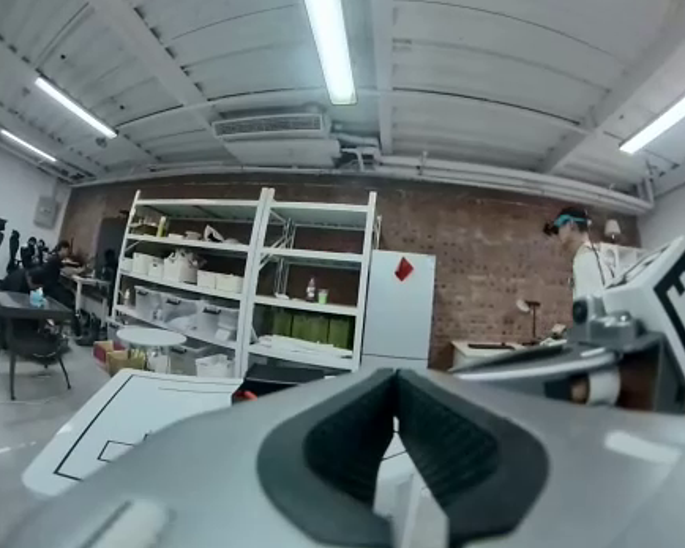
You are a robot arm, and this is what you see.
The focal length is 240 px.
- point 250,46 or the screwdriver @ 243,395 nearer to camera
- The screwdriver @ 243,395.
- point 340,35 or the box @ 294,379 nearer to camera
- The box @ 294,379.
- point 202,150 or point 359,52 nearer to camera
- Point 359,52.
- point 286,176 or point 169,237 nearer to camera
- Point 169,237.
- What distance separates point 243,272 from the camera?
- 9.3 feet.
